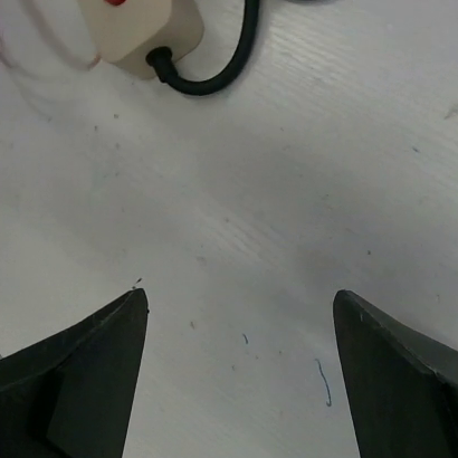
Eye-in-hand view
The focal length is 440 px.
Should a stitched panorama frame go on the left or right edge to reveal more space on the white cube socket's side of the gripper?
left
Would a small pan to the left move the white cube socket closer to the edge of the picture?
no
